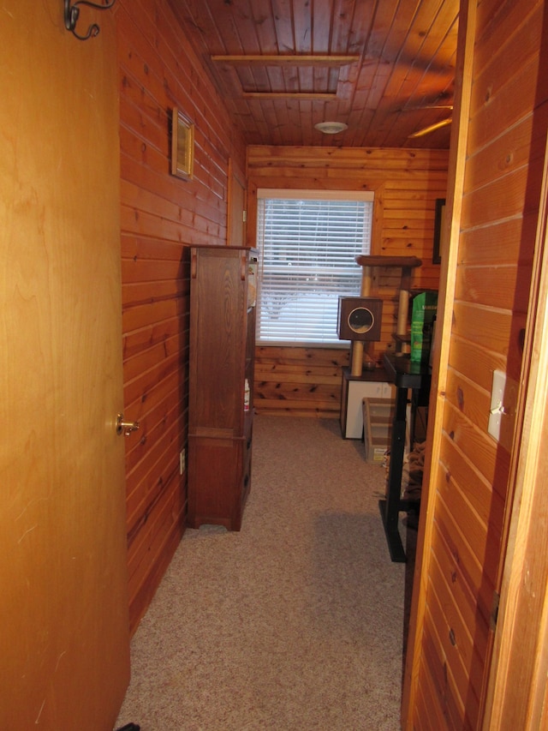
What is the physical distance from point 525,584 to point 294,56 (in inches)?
113

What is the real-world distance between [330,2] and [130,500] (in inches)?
88.5

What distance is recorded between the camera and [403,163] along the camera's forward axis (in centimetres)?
475

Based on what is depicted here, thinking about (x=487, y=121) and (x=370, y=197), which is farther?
(x=370, y=197)

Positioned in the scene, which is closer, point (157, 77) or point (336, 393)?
point (157, 77)

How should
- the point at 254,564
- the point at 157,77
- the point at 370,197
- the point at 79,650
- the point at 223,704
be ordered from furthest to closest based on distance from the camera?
the point at 370,197 > the point at 254,564 > the point at 157,77 > the point at 223,704 > the point at 79,650

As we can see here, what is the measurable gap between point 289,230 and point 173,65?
2.70 meters

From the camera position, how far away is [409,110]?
366 cm

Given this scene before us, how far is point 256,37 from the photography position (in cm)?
256

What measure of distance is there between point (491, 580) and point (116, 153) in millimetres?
1368

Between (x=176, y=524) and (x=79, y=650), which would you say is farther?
(x=176, y=524)

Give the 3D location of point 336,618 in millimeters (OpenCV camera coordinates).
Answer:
(267, 1088, 2176)

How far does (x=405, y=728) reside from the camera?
1.57 metres

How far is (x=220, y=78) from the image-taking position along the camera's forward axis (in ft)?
10.1

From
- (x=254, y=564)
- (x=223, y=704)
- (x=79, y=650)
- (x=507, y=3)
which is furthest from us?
(x=254, y=564)

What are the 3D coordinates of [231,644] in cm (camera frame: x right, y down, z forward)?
(-17, 110, 199)

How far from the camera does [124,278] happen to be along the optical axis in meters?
1.79

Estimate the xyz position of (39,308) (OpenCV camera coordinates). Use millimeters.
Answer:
(-451, -109, 972)

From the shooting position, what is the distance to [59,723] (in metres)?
1.16

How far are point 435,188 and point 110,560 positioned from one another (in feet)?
14.6

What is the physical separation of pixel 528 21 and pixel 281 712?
199 centimetres

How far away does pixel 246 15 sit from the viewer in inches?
91.8

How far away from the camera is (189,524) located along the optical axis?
2.88 m
